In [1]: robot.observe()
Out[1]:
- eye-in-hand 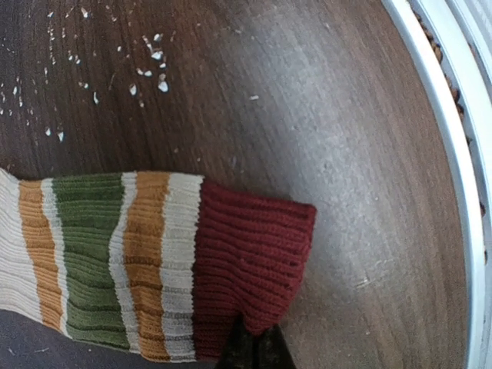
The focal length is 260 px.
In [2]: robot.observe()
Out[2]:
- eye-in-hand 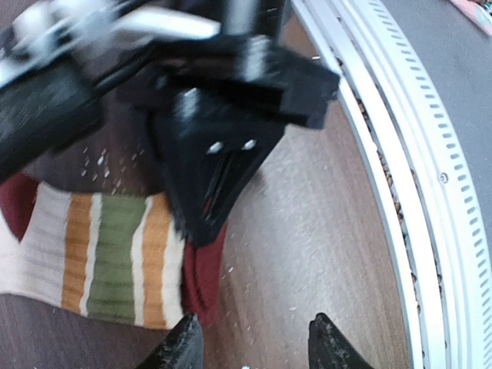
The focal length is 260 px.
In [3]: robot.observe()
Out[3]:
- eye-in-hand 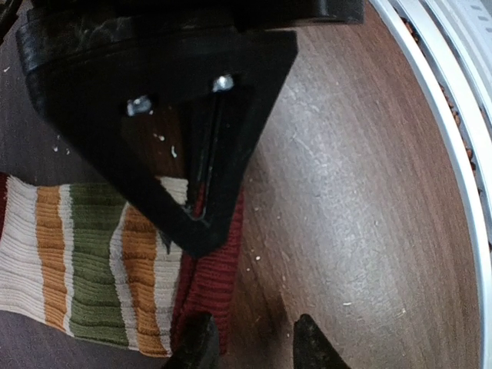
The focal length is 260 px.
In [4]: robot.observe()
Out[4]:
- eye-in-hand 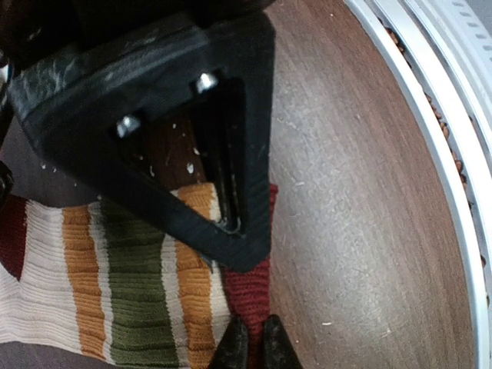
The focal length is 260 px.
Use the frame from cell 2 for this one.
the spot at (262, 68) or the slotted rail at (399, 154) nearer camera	The spot at (262, 68)
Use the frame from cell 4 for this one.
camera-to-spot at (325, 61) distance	0.120m
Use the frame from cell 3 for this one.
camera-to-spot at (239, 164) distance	0.080m
